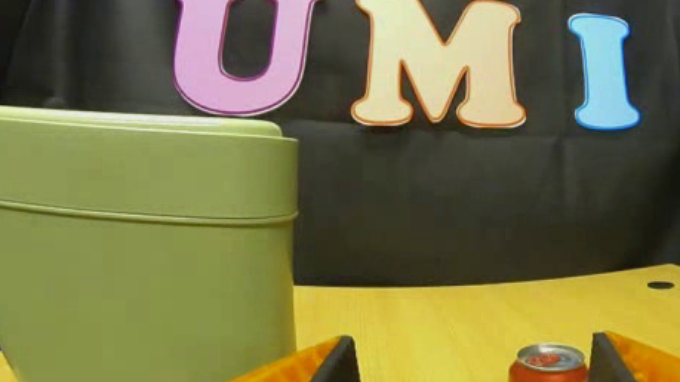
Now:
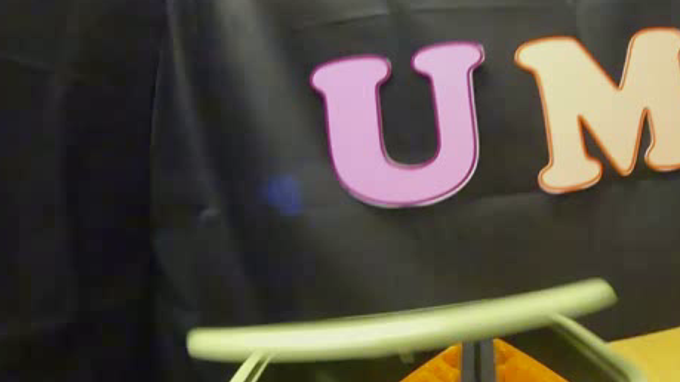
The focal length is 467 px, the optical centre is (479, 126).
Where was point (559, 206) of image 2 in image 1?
[368, 140]
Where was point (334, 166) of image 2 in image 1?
[173, 68]
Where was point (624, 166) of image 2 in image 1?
[434, 114]
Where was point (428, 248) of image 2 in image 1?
hidden
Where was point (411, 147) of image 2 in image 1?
[244, 61]
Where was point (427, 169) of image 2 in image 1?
[253, 83]
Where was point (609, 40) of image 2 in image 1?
[447, 3]
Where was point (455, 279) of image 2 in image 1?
hidden
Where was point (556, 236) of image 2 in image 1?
[361, 168]
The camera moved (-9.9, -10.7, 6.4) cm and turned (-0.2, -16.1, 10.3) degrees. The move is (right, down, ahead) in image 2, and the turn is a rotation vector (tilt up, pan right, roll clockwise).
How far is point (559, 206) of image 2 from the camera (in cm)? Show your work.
Match in image 1: (368, 140)
Lens distortion: too large to triangulate
Depth ≈ 74.2 cm
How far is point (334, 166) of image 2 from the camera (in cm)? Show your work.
Match in image 1: (173, 68)
Lens distortion: too large to triangulate
Depth ≈ 73.3 cm
